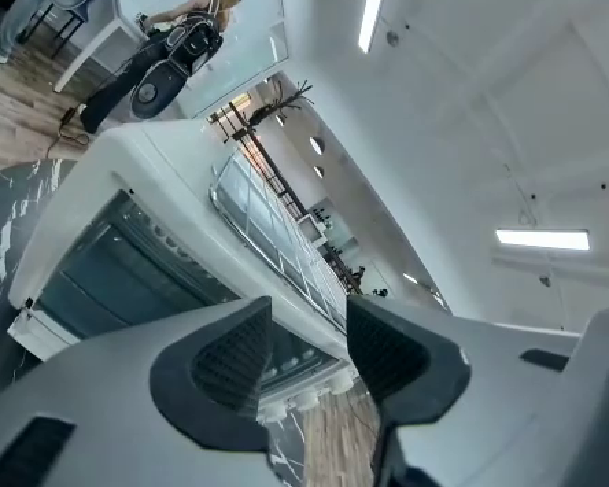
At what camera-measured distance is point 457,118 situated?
2.218 metres

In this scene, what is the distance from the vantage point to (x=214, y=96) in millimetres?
2802

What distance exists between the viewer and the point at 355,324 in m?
0.108

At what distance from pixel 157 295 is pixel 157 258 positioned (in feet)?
0.226

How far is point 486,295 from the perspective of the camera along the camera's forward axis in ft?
11.396

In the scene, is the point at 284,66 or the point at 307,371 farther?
the point at 284,66

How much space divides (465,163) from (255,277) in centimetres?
380.2

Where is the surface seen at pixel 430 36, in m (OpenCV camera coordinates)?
(1.677, -2.603, 1.594)

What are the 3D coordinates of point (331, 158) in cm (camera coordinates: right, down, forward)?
(60.0, -187.5, 430.5)

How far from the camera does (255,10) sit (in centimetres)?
159.3

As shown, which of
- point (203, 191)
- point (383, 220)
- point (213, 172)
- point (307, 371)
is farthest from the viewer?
point (383, 220)

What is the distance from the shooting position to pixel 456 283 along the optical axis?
3412mm

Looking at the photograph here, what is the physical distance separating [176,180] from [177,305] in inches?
14.07

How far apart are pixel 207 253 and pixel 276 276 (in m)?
0.065

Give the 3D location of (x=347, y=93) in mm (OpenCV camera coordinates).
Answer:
(797, -2684, 3091)

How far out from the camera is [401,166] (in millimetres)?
3232

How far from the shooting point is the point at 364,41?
5.787ft

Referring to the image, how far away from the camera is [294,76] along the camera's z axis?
2.966 metres

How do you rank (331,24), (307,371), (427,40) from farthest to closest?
(331,24)
(427,40)
(307,371)

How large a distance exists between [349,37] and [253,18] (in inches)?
60.35

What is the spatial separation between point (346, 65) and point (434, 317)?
4.216m

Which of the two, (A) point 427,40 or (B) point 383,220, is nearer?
(A) point 427,40

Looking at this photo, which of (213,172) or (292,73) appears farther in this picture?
(292,73)
